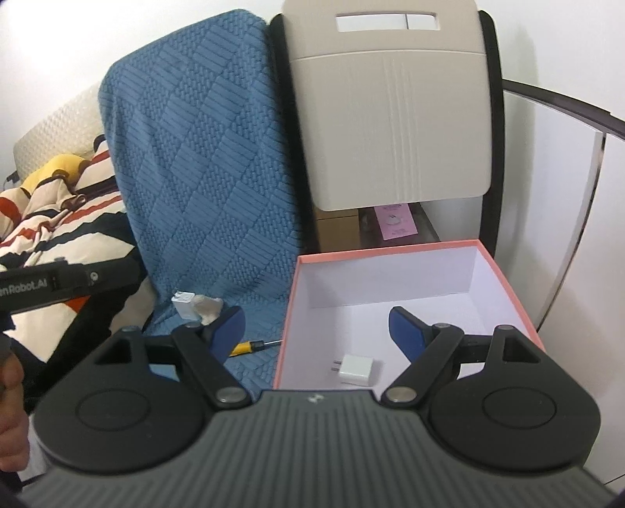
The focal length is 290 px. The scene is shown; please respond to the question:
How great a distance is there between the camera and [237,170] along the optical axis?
438 mm

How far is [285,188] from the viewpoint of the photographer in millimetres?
436

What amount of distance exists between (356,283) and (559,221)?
0.371 metres

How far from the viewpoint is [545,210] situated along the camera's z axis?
0.383m

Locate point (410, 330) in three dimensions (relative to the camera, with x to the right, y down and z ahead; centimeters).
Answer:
(3.7, 3.6, 10.6)

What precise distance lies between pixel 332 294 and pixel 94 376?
0.465 m

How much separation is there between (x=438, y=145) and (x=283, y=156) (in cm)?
23.5

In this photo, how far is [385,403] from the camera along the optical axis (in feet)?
0.177

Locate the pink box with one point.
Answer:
(503, 273)

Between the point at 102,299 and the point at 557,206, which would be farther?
the point at 102,299

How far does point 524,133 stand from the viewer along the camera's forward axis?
0.412m

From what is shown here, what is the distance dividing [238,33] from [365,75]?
0.199 m

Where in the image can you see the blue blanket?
(203, 187)

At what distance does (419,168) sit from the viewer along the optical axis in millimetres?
413

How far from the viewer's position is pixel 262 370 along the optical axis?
42.1 centimetres

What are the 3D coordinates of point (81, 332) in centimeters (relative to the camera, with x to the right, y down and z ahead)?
(-40.6, 16.0, 35.4)

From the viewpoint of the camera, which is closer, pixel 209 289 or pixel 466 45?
pixel 466 45

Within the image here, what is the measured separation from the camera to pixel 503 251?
56.3 cm
